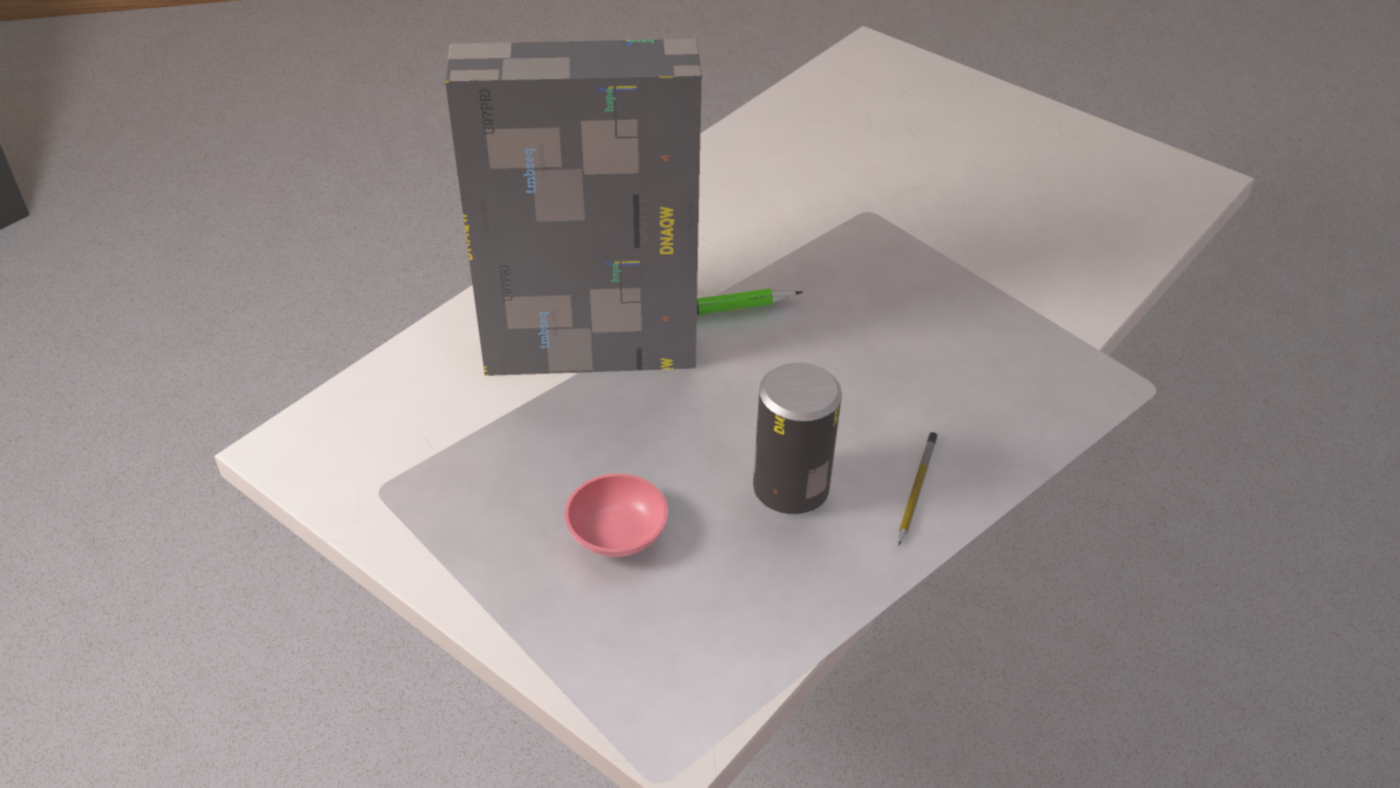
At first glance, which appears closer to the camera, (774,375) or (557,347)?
(774,375)

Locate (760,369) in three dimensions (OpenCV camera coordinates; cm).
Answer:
(5.7, -2.3, 123.5)

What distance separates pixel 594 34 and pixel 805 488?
2232mm

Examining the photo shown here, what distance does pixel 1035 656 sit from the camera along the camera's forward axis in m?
1.841

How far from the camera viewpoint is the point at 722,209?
141.7 cm

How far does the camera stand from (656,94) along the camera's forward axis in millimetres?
1025

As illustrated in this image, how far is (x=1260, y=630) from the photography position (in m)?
1.880

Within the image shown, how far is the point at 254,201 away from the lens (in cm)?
258.2

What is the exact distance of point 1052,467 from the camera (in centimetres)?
115.0

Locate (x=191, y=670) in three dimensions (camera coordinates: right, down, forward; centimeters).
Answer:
(-70.1, 38.1, 180.0)

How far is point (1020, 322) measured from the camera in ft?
4.232

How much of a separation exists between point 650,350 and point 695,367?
0.159 feet

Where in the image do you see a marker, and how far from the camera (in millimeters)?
(742, 300), 1286 millimeters

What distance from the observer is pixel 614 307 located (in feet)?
3.850

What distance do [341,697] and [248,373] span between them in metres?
0.698

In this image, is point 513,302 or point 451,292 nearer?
point 513,302

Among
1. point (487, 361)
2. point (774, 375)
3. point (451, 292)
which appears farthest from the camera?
point (451, 292)

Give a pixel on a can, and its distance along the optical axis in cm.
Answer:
[796, 437], 103.4 cm

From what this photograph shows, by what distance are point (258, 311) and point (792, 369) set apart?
1.558m
